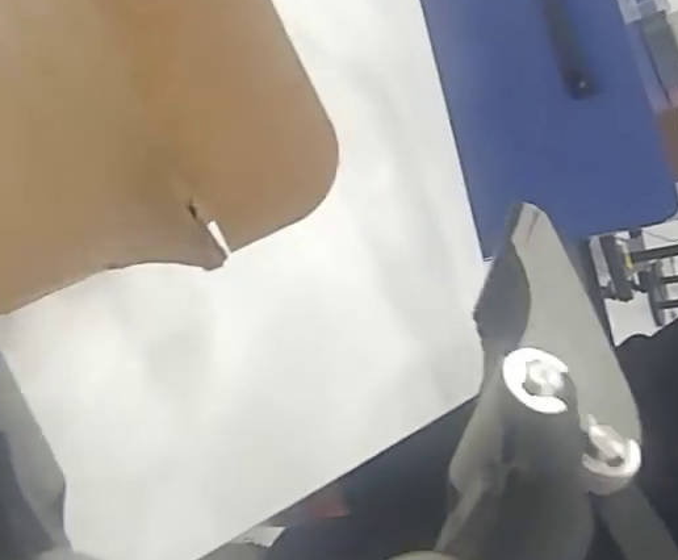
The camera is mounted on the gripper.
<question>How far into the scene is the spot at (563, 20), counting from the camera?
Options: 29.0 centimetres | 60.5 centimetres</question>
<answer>60.5 centimetres</answer>
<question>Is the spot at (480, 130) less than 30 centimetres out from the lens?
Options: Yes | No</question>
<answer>No</answer>
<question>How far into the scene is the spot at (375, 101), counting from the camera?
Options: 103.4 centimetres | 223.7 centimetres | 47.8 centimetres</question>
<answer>47.8 centimetres</answer>
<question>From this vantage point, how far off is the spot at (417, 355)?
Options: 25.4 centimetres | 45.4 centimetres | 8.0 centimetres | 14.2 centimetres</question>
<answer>45.4 centimetres</answer>
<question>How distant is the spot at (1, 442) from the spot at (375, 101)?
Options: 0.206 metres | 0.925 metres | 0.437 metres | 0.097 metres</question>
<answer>0.437 metres</answer>
